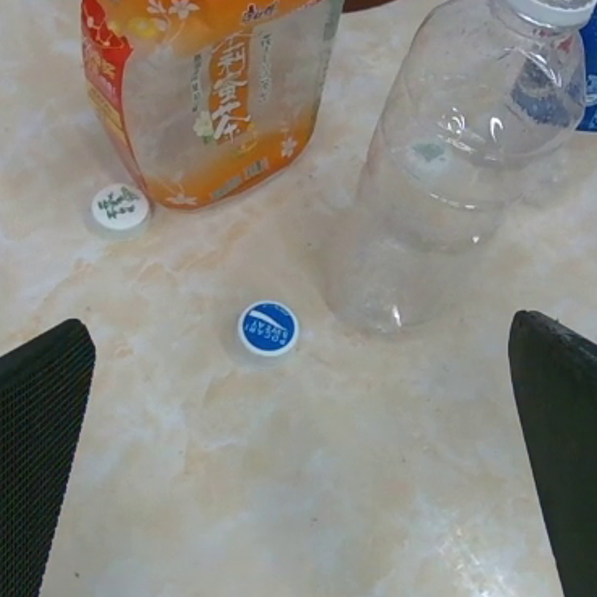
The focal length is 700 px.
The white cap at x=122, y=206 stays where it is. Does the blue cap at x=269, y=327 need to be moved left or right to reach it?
left
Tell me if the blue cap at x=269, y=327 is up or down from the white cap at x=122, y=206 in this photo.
down
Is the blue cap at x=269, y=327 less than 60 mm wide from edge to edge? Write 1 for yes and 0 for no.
1
